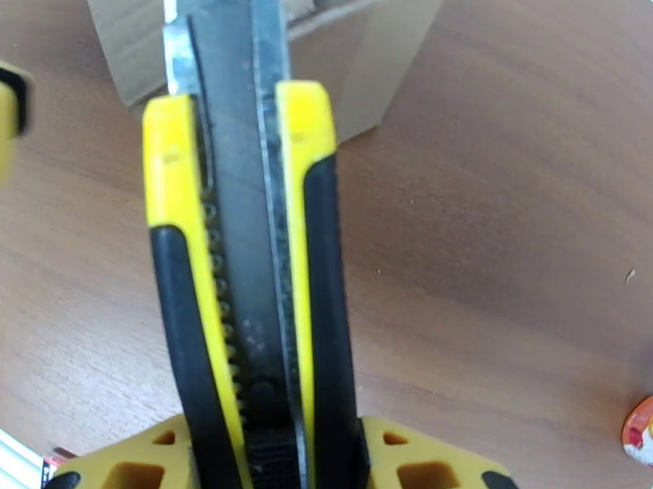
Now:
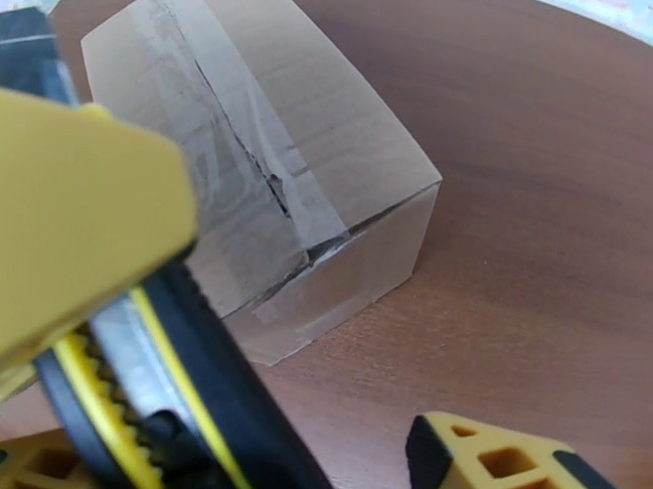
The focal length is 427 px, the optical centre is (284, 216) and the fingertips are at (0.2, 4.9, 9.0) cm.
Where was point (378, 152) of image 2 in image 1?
out of view
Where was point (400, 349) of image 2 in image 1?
[364, 201]
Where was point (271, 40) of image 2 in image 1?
out of view
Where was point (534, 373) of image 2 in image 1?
[508, 250]
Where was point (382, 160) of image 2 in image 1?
out of view
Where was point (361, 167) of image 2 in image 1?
out of view
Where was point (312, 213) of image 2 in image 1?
out of view
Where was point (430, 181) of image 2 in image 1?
out of view
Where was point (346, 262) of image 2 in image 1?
[344, 39]
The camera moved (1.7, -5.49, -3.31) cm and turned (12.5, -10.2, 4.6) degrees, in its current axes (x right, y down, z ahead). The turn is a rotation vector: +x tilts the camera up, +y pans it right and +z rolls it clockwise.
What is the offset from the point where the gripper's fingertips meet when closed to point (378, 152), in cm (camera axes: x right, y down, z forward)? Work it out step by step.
Match in image 1: out of view, so can't triangulate
Estimated depth ≈ 17.5 cm
Right of the camera ≈ 4.0 cm
Down from the camera ≈ -2.7 cm
Offset = (right, down, depth) - fingertips = (4.0, -2.7, 17.5) - (0.2, 4.9, 9.0) = (3.8, -7.6, 8.5) cm
Would closing now pinch that exact spot? no
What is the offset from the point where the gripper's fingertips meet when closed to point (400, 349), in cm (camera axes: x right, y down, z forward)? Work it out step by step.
Match in image 1: (364, 201)
Lens distortion: too large to triangulate
Estimated depth ≈ 29.4 cm
Right of the camera ≈ 8.6 cm
Down from the camera ≈ 9.8 cm
Offset = (right, down, depth) - fingertips = (8.6, 9.8, 29.4) - (0.2, 4.9, 9.0) = (8.4, 4.9, 20.4) cm
Would closing now pinch that exact spot? no
